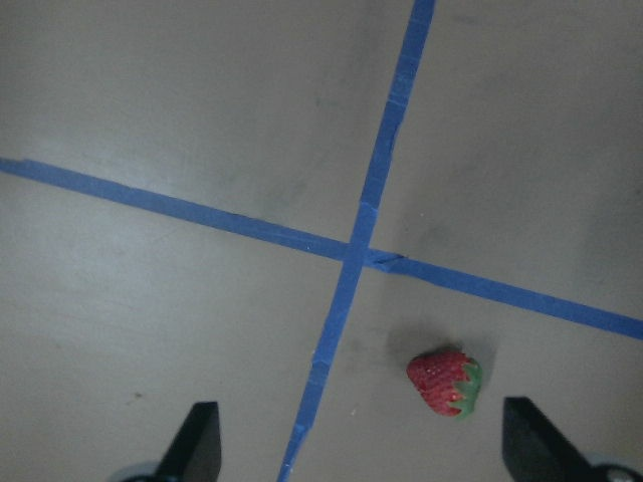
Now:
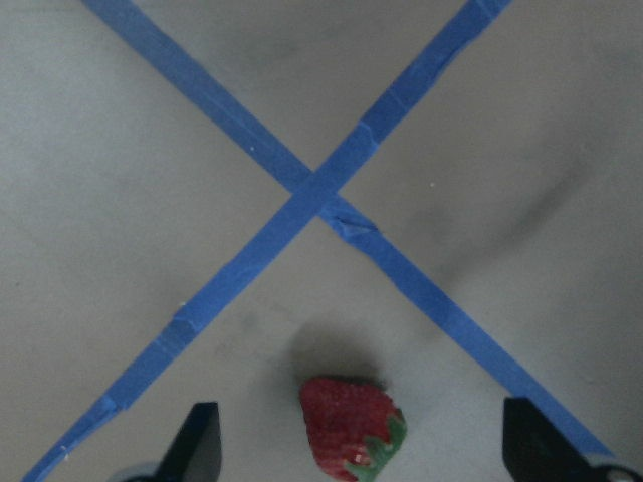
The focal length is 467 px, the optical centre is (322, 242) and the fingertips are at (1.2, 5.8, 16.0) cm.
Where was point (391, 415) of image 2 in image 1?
[464, 363]
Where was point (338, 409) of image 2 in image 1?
[430, 373]
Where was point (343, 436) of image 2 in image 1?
[439, 388]
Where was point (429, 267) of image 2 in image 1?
[448, 263]
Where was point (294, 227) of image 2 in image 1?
[354, 279]
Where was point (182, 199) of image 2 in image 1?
[284, 294]
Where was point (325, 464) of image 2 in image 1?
[437, 409]
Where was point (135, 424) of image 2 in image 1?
[321, 434]
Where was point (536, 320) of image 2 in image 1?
[537, 262]
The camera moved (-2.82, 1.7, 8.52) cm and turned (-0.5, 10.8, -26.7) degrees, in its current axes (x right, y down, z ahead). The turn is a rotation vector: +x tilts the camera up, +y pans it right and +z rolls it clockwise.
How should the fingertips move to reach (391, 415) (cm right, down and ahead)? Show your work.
Match in image 1: (464, 363)
Lens distortion: small
Without the rotation = (464, 363) rotated by (0.5, -10.8, 26.7) degrees = (309, 385)
Parallax in x = 309 − 391 = -82 px
Pixels from centre = 309 − 322 = -13 px
Depth = (focal length × move right − pixels from centre × move ahead) ÷ parallax = (467 × (-2.82) − (-13) × 8.52) ÷ (-82) = (-1316.94 − (-110.76)) ÷ (-82) = -1206.18 ÷ (-82) = 14.7 cm
Right of the camera = (x − centre x) × depth ÷ focal length = (391 − 322) × 14.7 ÷ 467 = 2.2 cm
Down from the camera = (y − centre y) × depth ÷ focal length = (415 − 242) × 14.7 ÷ 467 = 5.4 cm
Offset = (right, down, depth) − fingertips = (2.2, 5.4, 14.7) − (1.2, 5.8, 16.0) = (1.0, -0.4, -1.3) cm
Would closing now pinch that exact spot? yes
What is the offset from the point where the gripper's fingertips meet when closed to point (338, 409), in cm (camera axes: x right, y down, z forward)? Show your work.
Match in image 1: (430, 373)
Lens distortion: small
Without the rotation = (430, 373) rotated by (0.5, -10.8, 26.7) degrees = (275, 381)
Parallax in x = 275 − 338 = -63 px
Pixels from centre = 275 − 322 = -47 px
Depth = (focal length × move right − pixels from centre × move ahead) ÷ parallax = (467 × (-2.82) − (-47) × 8.52) ÷ (-63) = (-1316.94 − (-400.44)) ÷ (-63) = -916.5 ÷ (-63) = 14.5 cm
Right of the camera = (x − centre x) × depth ÷ focal length = (338 − 322) × 14.5 ÷ 467 = 0.5 cm
Down from the camera = (y − centre y) × depth ÷ focal length = (409 − 242) × 14.5 ÷ 467 = 5.2 cm
Offset = (right, down, depth) − fingertips = (0.5, 5.2, 14.5) − (1.2, 5.8, 16.0) = (-0.7, -0.6, -1.5) cm
Would closing now pinch that exact spot? yes
